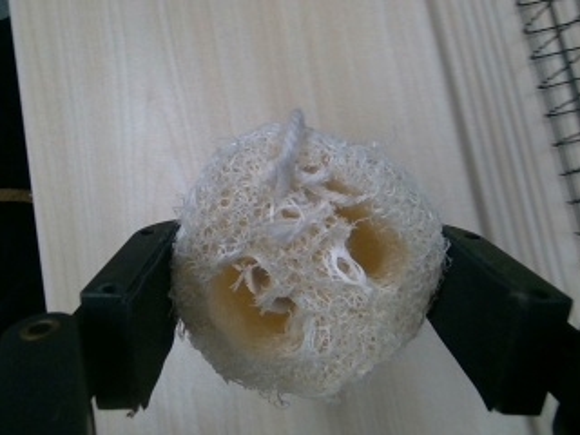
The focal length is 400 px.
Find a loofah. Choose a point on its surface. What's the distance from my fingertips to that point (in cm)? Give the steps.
Where the fingertips would meet: at (295, 240), depth ≈ 11.2 cm
Loofah: at (310, 245), depth ≈ 8.0 cm
Ahead = object depth - fingertip depth = 8.0 - 11.2 = -3.2 cm
Right of the fingertips ≈ 0.1 cm
Down from the fingertips ≈ -0.1 cm
Total distance = sqrt(ahead^2 + right^2 + down^2) = sqrt((-3.2)^2 + 0.1^2 + (-0.1)^2) = 3.2 cm
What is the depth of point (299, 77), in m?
0.19
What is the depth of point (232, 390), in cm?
18.0
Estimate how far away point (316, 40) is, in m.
0.19
